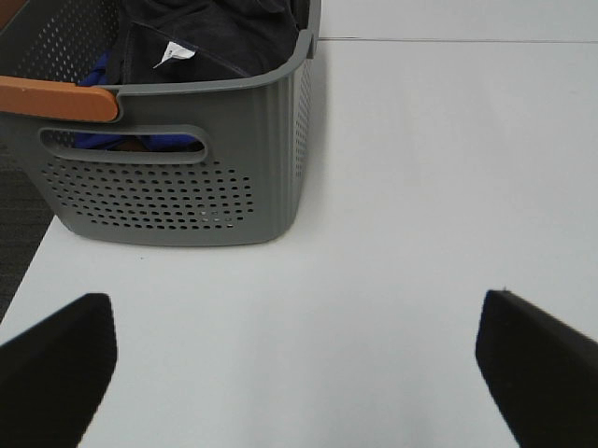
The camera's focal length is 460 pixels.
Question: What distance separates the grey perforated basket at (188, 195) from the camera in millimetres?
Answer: 383 millimetres

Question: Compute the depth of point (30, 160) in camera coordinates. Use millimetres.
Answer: 365 millimetres

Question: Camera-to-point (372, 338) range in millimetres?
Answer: 386 millimetres

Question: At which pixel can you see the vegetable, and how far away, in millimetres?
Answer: Vegetable not visible

